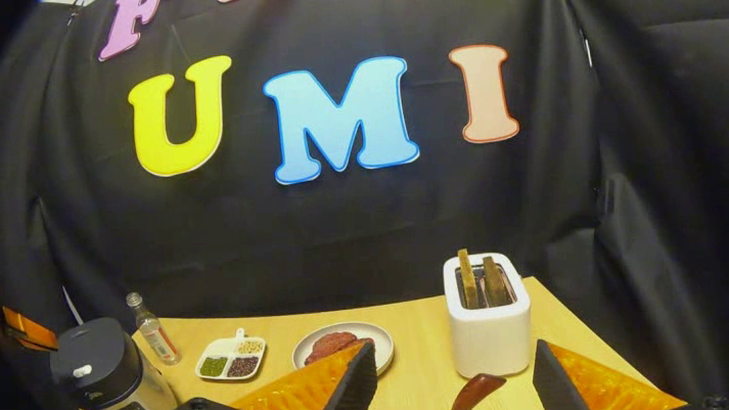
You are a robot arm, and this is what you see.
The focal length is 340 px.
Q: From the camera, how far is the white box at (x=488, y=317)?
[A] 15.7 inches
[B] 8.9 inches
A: A
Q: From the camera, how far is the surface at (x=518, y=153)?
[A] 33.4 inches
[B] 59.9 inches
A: A
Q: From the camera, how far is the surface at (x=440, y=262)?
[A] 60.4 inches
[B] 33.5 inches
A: B
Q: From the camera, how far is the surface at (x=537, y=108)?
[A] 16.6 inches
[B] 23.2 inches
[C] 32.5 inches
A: C
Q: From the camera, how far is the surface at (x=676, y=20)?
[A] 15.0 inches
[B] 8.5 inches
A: A
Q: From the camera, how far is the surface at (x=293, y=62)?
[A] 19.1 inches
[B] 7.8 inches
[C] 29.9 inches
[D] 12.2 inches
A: C
